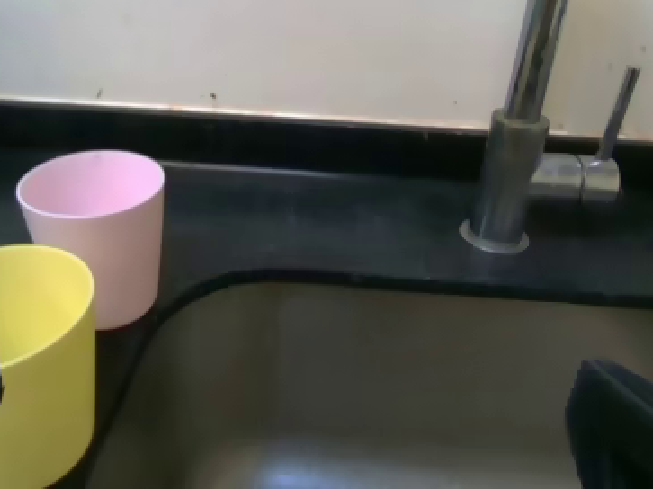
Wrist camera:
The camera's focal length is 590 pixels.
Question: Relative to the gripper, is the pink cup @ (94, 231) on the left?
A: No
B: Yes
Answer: B

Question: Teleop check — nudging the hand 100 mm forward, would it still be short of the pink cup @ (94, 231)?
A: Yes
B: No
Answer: A

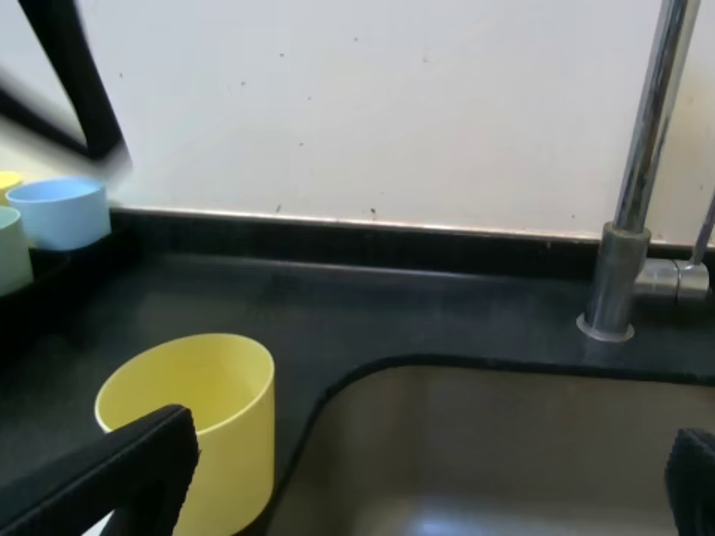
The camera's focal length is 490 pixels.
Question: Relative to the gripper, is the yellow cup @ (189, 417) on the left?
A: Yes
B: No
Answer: A

